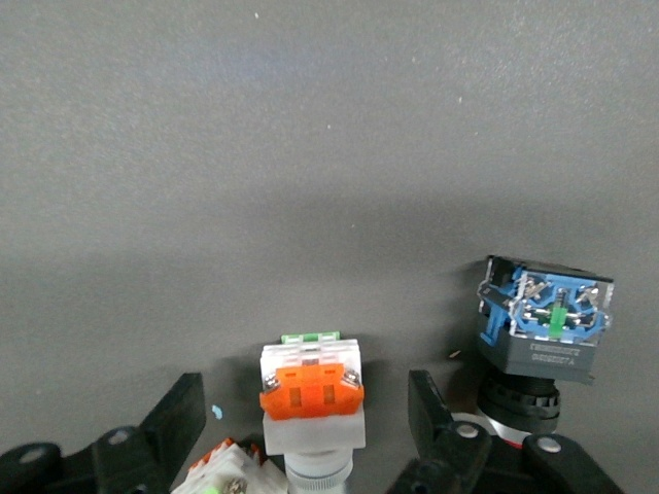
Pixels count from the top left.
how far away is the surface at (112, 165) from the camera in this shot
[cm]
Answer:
Roughly 14.9cm
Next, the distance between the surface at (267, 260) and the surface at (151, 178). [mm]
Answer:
Roughly 53mm
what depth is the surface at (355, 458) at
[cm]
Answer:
Roughly 17.9cm
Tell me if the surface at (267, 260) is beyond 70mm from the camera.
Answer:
Yes
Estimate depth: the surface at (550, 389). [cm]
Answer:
Roughly 14.7cm
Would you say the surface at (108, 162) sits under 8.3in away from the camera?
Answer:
Yes
